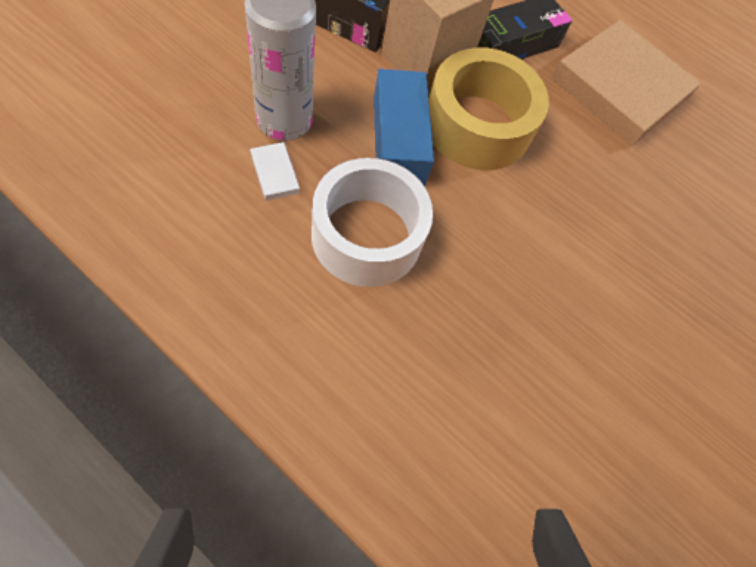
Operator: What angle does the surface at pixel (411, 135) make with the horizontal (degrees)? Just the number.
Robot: 0
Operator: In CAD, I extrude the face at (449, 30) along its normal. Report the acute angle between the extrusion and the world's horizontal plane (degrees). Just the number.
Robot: 0
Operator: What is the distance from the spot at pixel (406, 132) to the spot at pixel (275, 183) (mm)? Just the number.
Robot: 126
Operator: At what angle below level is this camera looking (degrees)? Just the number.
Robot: 64
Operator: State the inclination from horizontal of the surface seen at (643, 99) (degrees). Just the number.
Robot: 0
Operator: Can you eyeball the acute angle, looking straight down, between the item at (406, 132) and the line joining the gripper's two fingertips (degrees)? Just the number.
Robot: 88
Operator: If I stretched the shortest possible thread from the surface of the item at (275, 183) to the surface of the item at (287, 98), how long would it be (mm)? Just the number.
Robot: 6
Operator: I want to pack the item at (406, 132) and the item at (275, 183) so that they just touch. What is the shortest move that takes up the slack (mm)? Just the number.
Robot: 72
